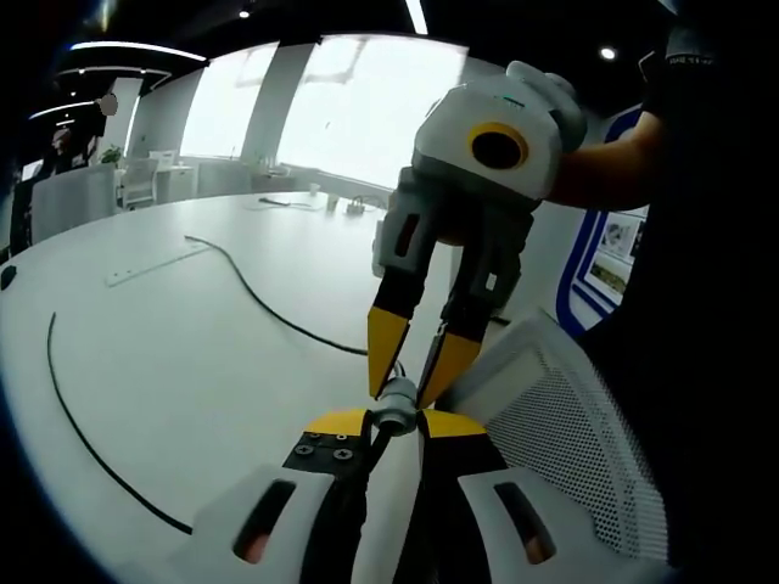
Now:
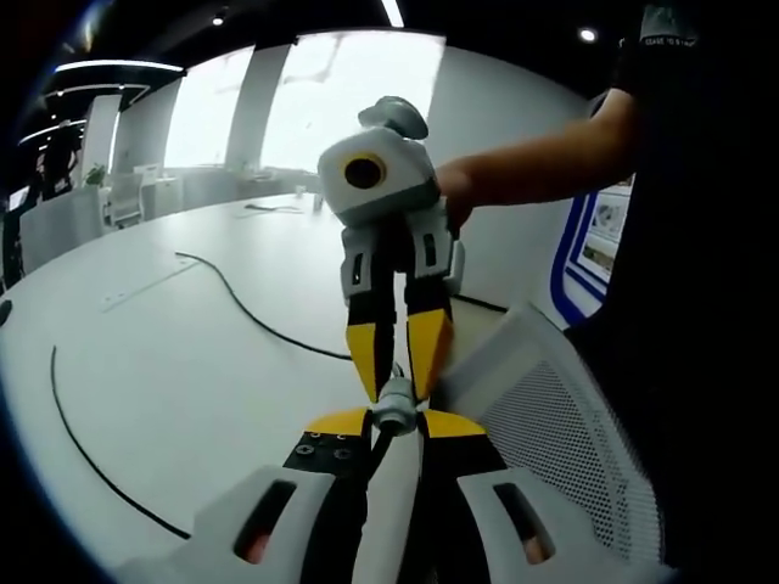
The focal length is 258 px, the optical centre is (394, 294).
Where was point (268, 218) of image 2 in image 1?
[281, 212]
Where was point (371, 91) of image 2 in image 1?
[392, 97]
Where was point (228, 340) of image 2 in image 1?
[235, 325]
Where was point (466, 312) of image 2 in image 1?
hidden
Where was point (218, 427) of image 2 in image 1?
[218, 410]
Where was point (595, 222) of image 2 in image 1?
[605, 240]
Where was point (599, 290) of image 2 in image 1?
[602, 306]
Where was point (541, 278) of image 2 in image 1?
[547, 293]
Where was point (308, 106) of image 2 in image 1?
[328, 106]
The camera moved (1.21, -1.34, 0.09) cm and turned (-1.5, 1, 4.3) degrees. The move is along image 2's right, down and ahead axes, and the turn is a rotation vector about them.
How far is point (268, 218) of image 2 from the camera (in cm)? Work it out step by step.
Match in image 1: (281, 212)
Lens distortion: too large to triangulate
Estimated depth ≈ 99.6 cm
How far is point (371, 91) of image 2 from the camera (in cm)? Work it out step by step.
Match in image 1: (392, 97)
Lens distortion: too large to triangulate
Estimated depth ≈ 199.5 cm
